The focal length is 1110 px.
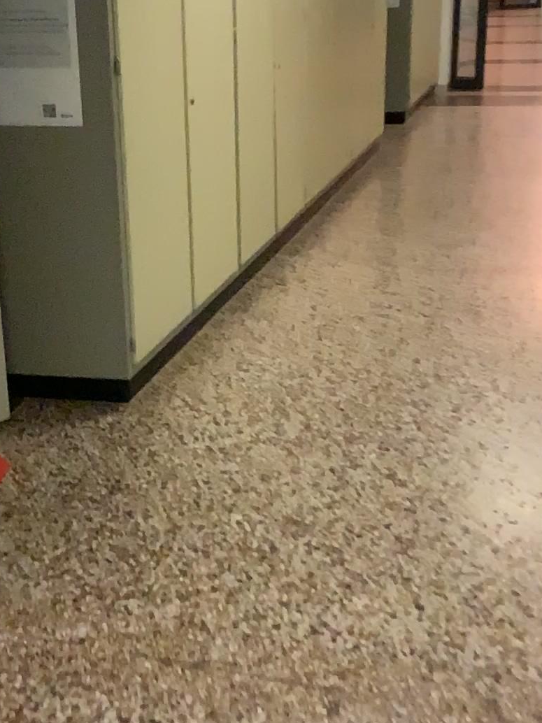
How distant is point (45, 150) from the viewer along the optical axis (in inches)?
138

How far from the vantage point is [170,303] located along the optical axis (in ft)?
13.5

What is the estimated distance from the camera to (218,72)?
4.36 metres

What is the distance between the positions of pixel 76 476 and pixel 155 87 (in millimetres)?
1327

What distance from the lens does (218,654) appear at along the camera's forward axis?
8.16ft

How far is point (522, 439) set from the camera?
3547 millimetres

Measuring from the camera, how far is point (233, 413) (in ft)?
12.3

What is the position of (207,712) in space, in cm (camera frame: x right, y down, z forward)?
(-13, 71, 230)

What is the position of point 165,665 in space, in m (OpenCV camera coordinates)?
(-0.23, 0.66, 2.45)

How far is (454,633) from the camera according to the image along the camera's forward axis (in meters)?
2.57

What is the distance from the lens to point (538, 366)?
13.5ft

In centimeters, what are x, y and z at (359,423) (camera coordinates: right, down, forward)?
(29, 20, 367)

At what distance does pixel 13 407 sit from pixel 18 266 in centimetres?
49

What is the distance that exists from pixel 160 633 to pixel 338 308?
7.90 feet

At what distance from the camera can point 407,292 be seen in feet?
16.2
